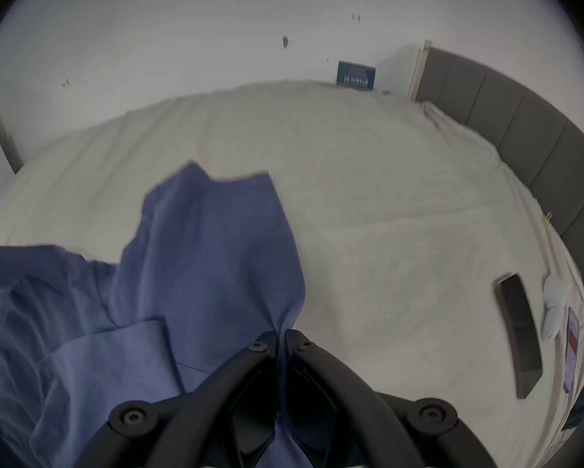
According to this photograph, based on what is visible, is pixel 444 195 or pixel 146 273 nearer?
pixel 146 273

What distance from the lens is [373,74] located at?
2.280ft

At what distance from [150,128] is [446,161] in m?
0.628

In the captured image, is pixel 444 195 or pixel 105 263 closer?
pixel 105 263

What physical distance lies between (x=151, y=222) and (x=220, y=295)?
109 millimetres

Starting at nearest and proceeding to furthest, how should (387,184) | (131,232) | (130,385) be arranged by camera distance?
(130,385) → (131,232) → (387,184)

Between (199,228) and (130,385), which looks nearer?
(130,385)

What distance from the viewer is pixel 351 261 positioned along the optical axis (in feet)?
0.557

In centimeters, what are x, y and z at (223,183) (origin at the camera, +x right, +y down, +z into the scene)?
(-7.5, -5.6, 21.5)

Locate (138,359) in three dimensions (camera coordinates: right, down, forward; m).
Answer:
(-0.114, 0.092, 0.105)

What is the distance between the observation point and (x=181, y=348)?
11.8 cm

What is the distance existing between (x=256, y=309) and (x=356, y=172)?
20.6 cm

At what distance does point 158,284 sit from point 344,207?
188 mm

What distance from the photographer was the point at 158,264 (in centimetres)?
14.7

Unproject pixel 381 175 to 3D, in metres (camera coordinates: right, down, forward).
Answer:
(0.119, -0.078, 0.252)

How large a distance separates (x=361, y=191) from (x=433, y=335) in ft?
0.545

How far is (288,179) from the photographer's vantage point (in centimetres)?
23.2

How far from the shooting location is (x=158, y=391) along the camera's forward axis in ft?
0.311

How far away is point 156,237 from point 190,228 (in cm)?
3.2

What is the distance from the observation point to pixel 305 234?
7.22 inches

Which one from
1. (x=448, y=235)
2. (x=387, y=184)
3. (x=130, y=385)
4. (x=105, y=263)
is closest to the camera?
(x=130, y=385)

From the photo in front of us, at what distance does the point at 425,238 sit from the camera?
7.56 inches

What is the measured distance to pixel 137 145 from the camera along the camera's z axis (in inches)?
11.66
